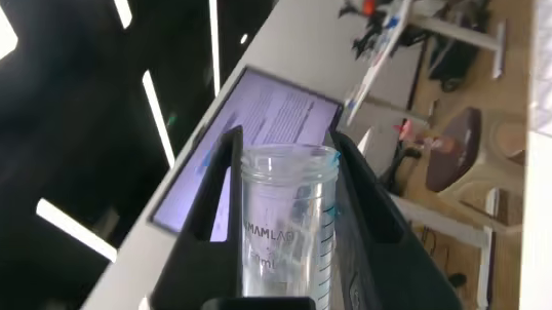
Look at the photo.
Looking at the surface at column 213, row 57 and the surface at column 277, row 92, the one further back is the surface at column 213, row 57.
Looking at the surface at column 264, row 4 and the surface at column 490, row 57, the one further back is the surface at column 264, row 4.
Looking at the surface at column 123, row 63 and the surface at column 148, row 115, the one further back is the surface at column 148, row 115.
From the lens, the surface at column 5, row 226 is about 3.1 metres away.
A straight line from the surface at column 123, row 63 to the surface at column 264, row 4 would be 3.3 metres long.
